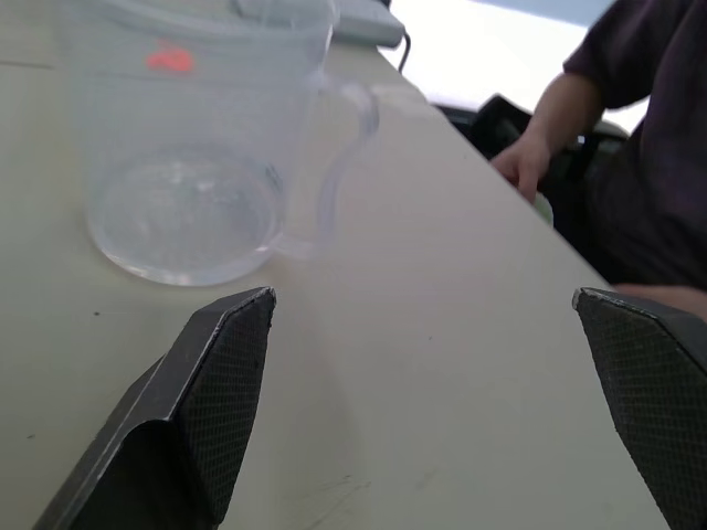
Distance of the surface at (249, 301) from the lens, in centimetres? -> 8.3 cm.
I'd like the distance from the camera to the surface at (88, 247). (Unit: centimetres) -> 16.6 cm.
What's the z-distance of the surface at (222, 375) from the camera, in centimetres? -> 7.0 cm.
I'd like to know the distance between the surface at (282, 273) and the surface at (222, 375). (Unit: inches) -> 4.5 in.
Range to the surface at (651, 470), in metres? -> 0.073 m.
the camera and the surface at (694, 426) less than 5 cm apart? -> No.
